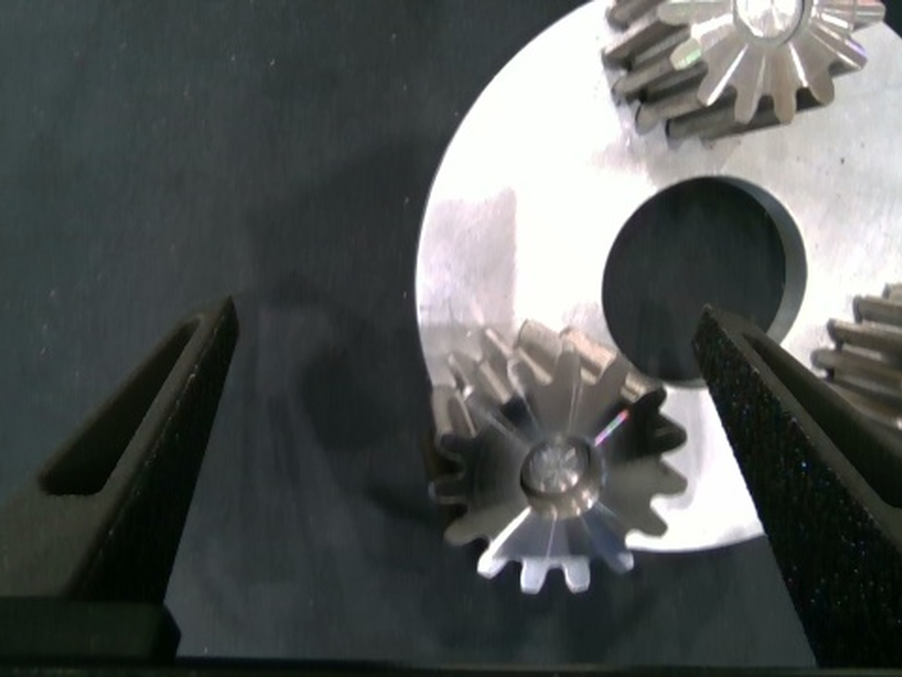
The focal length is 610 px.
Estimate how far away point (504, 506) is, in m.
0.116
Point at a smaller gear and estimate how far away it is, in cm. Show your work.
Pixel: (555, 433)
Opposite edges: (559, 337), (559, 568)
Span in pixels = 568 - 337 = 231 px
Actual span ≈ 4.5 cm
Depth = focal length * actual span / span in pixels = 610 * 4.5 / 231 = 11.9 cm
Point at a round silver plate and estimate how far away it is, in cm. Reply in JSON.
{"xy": [859, 177], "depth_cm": 14.7}
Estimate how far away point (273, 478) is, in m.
0.156
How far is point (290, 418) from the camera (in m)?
0.153
